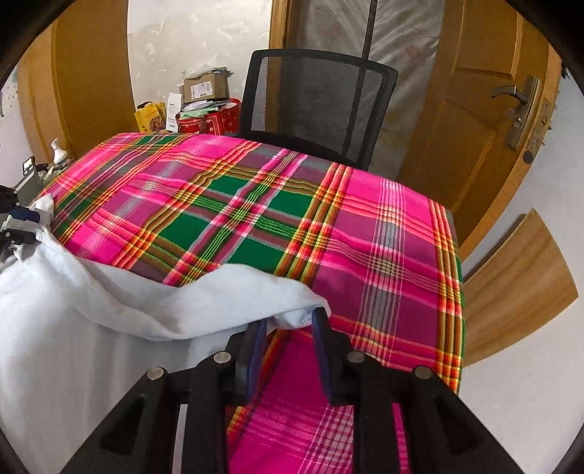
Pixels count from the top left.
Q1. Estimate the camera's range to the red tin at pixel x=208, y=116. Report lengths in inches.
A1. The red tin at pixel x=208, y=116 is at a depth of 31.3 inches.

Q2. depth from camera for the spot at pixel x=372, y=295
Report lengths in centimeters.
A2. Relative to the camera, the spot at pixel x=372, y=295 sits at a depth of 16.0 centimeters.

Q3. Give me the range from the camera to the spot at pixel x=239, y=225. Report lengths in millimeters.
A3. In this image, the depth of the spot at pixel x=239, y=225 is roughly 196 millimeters.

